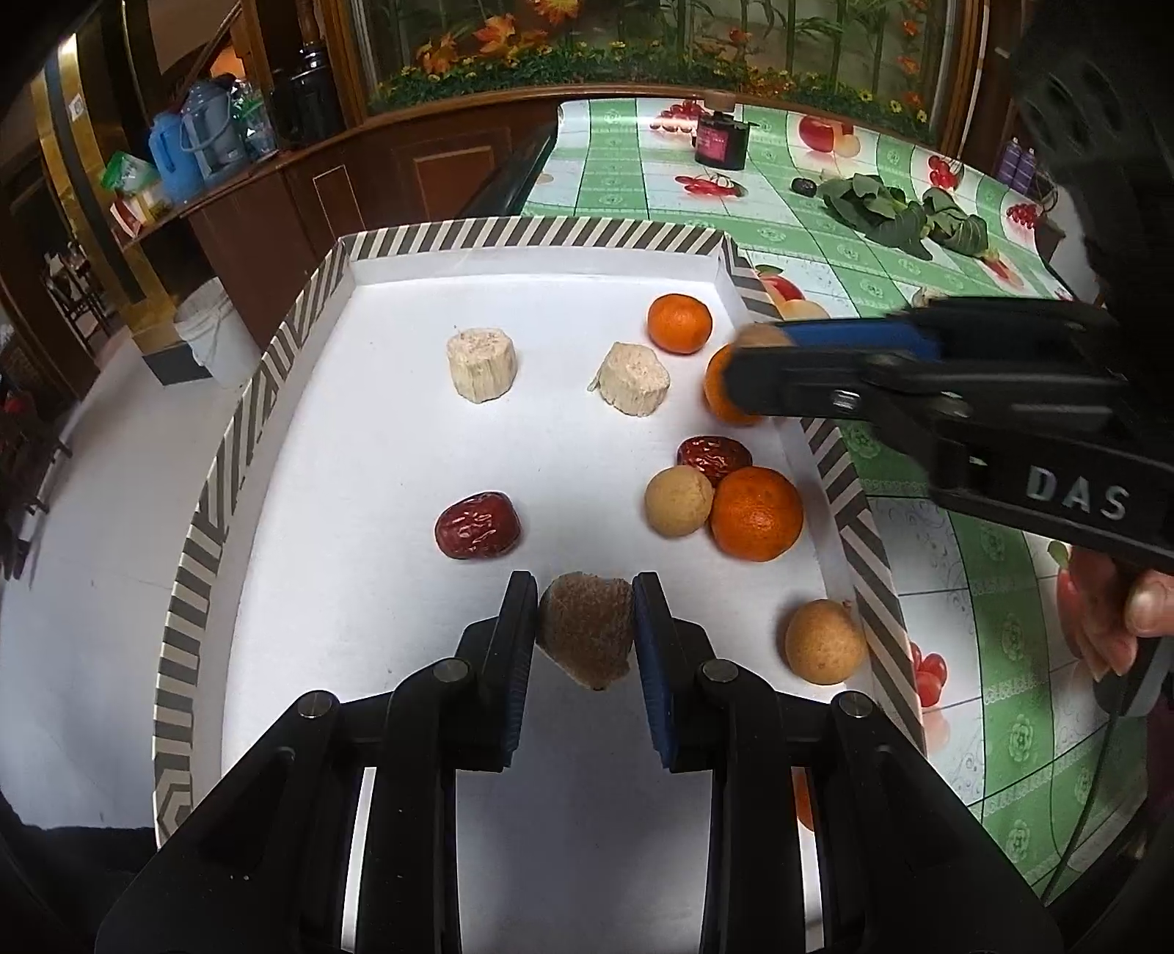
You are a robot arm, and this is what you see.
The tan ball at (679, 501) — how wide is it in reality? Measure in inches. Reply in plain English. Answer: Side to side, the width of the tan ball at (679, 501) is about 0.9 in.
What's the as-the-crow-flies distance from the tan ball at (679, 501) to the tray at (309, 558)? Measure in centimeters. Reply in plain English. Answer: A straight line from the tan ball at (679, 501) to the tray at (309, 558) would be 13.5 cm long.
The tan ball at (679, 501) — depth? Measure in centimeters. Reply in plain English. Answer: In camera coordinates, the tan ball at (679, 501) has a depth of 14.4 cm.
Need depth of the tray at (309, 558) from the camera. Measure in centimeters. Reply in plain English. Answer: Along the camera's viewing axis, the tray at (309, 558) is 14.4 cm out.
